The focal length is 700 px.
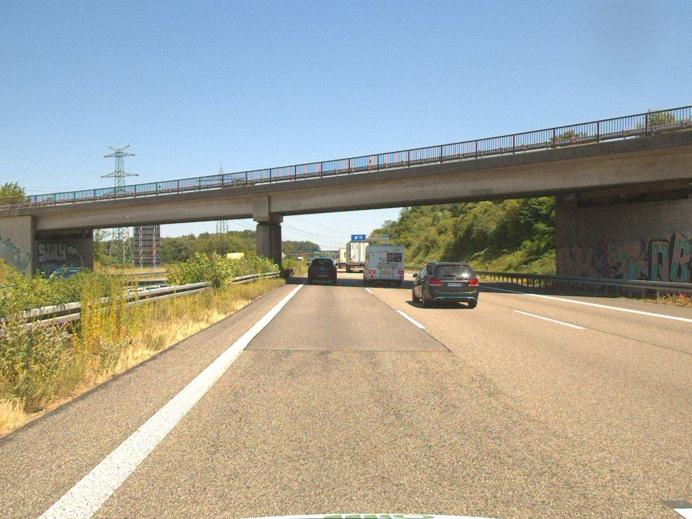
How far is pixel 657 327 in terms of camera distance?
16.6 metres

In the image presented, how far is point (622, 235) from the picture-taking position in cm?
3891

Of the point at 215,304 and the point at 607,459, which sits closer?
the point at 607,459

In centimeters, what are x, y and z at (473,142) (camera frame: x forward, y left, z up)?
(3759, -684, 603)

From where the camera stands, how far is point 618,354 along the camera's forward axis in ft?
38.3

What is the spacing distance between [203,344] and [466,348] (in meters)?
4.76

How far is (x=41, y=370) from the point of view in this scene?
7680 mm

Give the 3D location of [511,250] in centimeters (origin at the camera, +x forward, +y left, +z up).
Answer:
(6843, -1622, 87)

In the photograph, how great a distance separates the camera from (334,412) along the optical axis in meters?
7.10

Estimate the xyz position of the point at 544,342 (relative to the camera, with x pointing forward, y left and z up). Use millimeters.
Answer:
(13489, -3824, -1525)

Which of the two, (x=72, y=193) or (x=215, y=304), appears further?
(x=72, y=193)

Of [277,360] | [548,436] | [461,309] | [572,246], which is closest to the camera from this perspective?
[548,436]

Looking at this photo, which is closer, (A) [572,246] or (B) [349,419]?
(B) [349,419]

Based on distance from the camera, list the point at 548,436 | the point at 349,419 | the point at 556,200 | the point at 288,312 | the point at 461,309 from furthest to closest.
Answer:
1. the point at 556,200
2. the point at 461,309
3. the point at 288,312
4. the point at 349,419
5. the point at 548,436

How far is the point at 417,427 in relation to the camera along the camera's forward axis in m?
6.49

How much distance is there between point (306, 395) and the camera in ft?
26.0

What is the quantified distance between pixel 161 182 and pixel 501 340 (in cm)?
4392

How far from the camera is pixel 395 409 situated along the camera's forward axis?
736cm

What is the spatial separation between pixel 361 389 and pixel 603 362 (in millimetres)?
4407

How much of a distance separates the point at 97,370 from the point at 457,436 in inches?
203

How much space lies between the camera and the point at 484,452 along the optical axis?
5.68m

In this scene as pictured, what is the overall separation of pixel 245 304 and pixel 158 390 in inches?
615

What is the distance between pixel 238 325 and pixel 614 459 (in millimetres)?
12223
